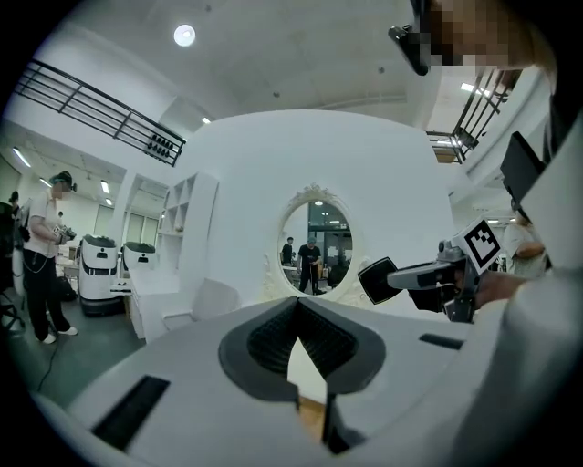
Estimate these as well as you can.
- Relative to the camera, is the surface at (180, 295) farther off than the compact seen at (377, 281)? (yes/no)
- Yes.
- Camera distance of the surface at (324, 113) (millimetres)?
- 966 millimetres.
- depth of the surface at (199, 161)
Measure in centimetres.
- 174.5 centimetres.
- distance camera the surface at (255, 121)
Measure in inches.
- 53.3 inches.
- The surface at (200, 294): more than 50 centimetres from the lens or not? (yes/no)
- Yes.
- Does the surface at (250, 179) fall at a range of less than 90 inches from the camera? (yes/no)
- Yes.
